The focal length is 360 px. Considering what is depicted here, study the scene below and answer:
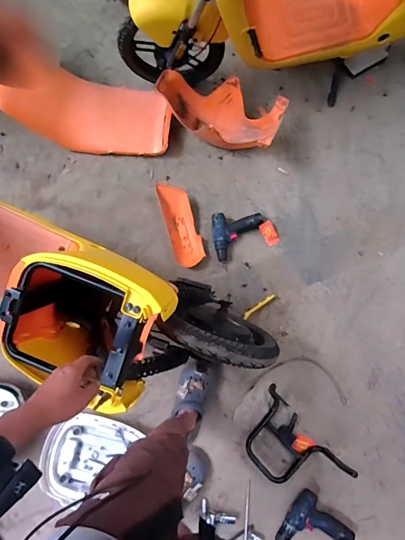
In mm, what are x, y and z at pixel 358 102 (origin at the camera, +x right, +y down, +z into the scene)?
(623, -667, 1439)

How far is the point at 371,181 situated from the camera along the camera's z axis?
1356 millimetres

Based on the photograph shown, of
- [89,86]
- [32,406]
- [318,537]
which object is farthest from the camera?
[89,86]

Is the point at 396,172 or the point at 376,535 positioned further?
the point at 396,172

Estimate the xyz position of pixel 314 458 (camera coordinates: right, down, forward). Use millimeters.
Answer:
(348, 586, 1121)

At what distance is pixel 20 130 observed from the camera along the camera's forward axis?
144.6 centimetres

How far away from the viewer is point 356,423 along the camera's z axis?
1151mm

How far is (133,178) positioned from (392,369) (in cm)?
113.8

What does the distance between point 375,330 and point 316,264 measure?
0.296 m

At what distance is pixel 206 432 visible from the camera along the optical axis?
1.171 meters

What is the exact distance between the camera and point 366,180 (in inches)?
53.45

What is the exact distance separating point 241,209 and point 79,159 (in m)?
0.666

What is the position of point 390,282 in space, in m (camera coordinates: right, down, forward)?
(0.657, 0.043, 1.259)

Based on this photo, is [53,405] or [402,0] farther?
[402,0]

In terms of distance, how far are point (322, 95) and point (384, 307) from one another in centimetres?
85.0

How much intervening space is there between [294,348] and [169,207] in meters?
0.665

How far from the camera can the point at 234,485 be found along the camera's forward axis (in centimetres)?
113.0

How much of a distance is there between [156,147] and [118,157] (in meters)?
0.163

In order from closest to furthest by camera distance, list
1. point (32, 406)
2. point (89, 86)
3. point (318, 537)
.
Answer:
point (32, 406) → point (318, 537) → point (89, 86)

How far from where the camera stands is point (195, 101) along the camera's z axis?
4.470ft

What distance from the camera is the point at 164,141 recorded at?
1.383m

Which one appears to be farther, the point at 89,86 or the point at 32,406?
the point at 89,86

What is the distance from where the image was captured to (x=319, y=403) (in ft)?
3.846
